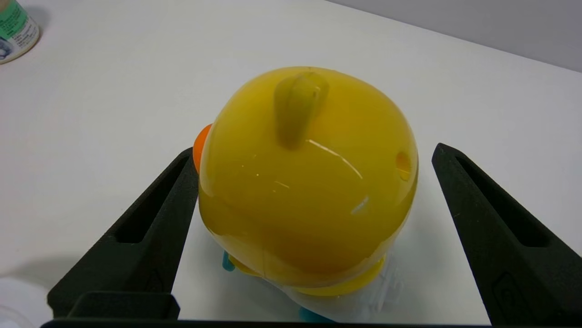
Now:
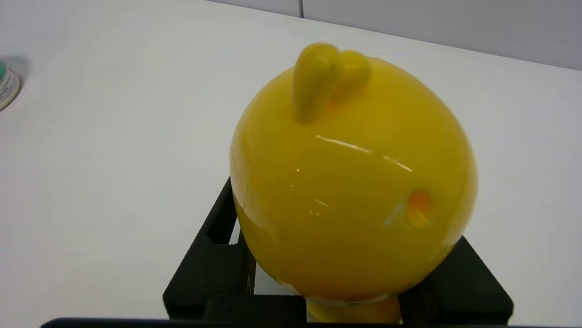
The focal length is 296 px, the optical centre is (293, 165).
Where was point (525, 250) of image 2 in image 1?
hidden
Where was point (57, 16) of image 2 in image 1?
out of view
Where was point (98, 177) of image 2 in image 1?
[110, 126]
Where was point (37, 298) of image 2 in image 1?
[48, 225]
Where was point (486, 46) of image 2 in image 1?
[487, 41]
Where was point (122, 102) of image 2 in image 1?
[136, 59]
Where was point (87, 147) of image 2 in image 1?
[101, 97]
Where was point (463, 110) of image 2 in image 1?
[458, 97]
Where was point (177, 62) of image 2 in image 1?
[192, 27]
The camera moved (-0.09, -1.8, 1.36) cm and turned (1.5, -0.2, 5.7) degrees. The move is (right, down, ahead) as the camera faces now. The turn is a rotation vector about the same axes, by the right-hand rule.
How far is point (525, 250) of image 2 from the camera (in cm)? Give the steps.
In image 1: hidden, so can't triangulate
Depth ≈ 15.2 cm
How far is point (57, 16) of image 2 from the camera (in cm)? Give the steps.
In image 1: out of view, so can't triangulate
Depth ≈ 31.7 cm
